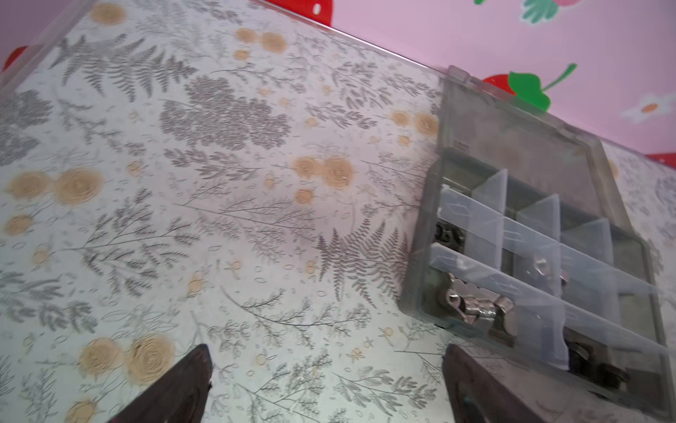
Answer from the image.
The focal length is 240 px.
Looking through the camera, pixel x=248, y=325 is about 0.237 metres away.
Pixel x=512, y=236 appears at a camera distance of 0.288 metres.
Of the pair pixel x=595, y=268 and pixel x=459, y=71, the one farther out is pixel x=459, y=71.
